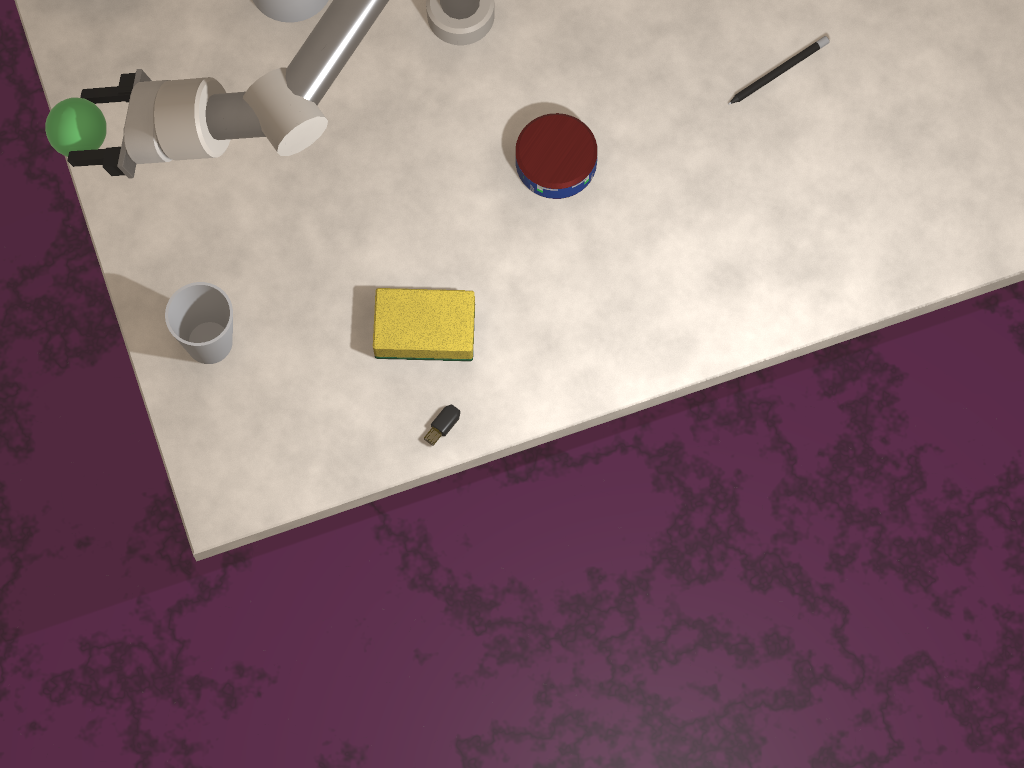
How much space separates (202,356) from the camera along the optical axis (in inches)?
98.94

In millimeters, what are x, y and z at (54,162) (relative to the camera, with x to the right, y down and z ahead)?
(-633, -306, 3470)

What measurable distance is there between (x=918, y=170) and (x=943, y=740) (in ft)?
2.990

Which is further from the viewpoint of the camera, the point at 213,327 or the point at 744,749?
the point at 744,749

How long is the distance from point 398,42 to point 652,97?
276 mm

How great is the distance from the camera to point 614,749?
320.5 cm

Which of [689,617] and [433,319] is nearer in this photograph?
[433,319]

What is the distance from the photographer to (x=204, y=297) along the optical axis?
8.233 ft

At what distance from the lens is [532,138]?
2.587 meters

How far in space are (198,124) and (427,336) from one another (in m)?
0.367

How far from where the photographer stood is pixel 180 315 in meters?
2.513

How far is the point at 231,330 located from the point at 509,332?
0.283 meters

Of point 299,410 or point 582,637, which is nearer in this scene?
point 299,410

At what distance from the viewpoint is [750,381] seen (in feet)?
11.027

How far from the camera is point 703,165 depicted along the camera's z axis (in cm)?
261.4

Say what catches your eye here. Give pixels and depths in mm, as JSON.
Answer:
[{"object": "can", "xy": [556, 156], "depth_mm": 2580}, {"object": "ball", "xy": [75, 126], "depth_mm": 2328}]

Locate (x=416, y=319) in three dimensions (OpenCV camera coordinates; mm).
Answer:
(-96, -65, 2526)

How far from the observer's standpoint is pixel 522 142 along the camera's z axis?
2585 millimetres
